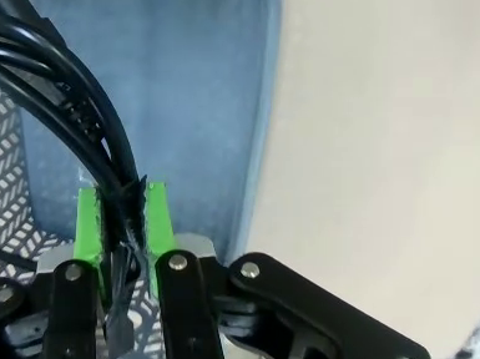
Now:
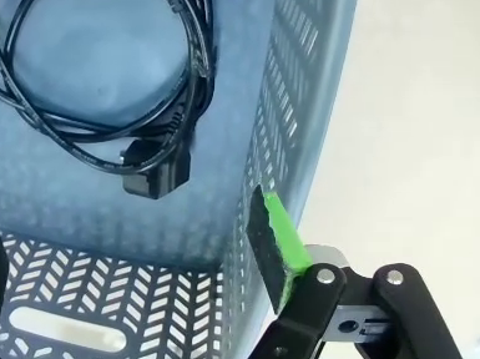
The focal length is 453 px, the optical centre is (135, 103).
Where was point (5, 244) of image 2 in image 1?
[49, 243]
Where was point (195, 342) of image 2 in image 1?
hidden
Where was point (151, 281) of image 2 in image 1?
hidden
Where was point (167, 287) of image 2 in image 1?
hidden
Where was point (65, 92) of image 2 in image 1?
hidden
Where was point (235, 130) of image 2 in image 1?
[229, 153]
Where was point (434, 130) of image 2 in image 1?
[398, 153]
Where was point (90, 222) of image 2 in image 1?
hidden
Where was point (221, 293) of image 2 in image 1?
hidden
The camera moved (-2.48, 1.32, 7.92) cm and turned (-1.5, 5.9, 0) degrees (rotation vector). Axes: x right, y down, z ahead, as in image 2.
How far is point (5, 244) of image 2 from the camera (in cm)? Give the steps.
Same point in image 1: (49, 243)
Lens distortion: too large to triangulate
Depth ≈ 35.1 cm
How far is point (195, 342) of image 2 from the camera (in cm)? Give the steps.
Same point in image 1: hidden, so can't triangulate
Depth ≈ 27.3 cm
